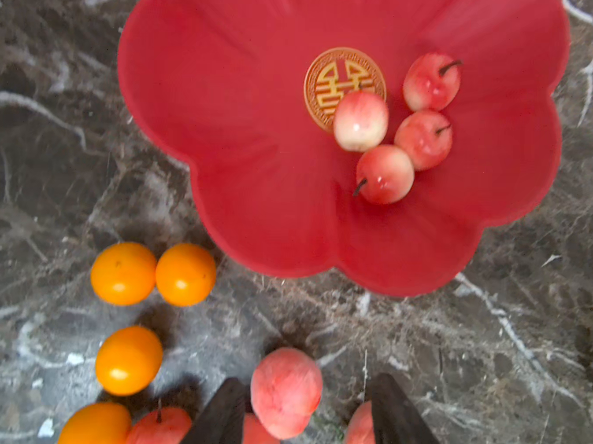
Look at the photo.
In the camera image, with column numbers increasing rightward, does the small red stemmed fruit at (383, 167) have a smaller or larger column number than the gripper?
larger
Seen from the wrist camera, should the robot steer its gripper right or left to approach the small red stemmed fruit at (383, 167)?
right
